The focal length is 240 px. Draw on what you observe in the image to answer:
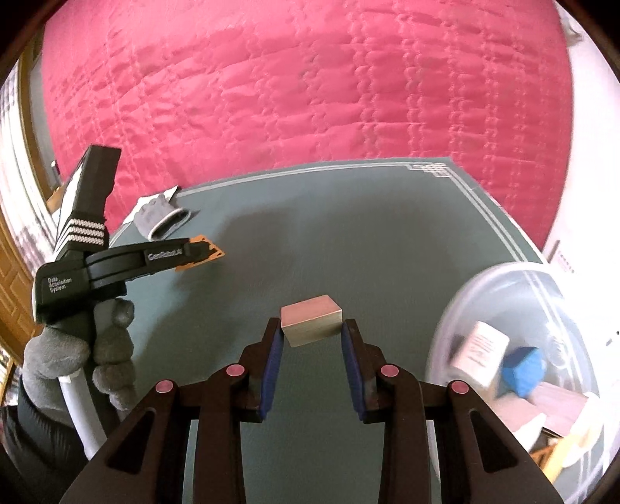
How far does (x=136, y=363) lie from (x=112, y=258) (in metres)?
0.150

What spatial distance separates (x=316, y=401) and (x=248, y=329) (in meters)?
0.088

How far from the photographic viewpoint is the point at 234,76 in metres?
0.355

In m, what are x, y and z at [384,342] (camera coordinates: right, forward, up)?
(0.057, 0.172, -0.062)

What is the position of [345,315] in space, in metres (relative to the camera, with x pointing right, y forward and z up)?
(0.029, 0.197, -0.045)

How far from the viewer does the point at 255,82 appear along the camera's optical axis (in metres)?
0.366

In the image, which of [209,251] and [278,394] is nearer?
[278,394]

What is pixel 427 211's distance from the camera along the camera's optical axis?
28.9 cm

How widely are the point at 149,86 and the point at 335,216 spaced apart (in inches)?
21.20

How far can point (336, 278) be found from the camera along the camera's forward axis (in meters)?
0.230

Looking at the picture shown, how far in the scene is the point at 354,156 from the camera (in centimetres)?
46.2

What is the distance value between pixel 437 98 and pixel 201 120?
1.648ft

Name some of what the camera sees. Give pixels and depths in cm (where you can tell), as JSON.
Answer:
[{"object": "pale beige block", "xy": [312, 320], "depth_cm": 11.1}, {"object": "blue block", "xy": [523, 368]}, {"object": "white charger", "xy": [480, 345], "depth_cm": 11.7}, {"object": "clear plastic bowl", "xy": [457, 321]}]

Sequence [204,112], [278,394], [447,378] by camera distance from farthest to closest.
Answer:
[204,112], [278,394], [447,378]

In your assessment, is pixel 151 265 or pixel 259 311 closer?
pixel 151 265

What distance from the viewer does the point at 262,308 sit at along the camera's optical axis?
8.49 inches

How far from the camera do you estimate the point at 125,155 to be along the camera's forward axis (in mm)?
447

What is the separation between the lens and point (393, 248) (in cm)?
24.9
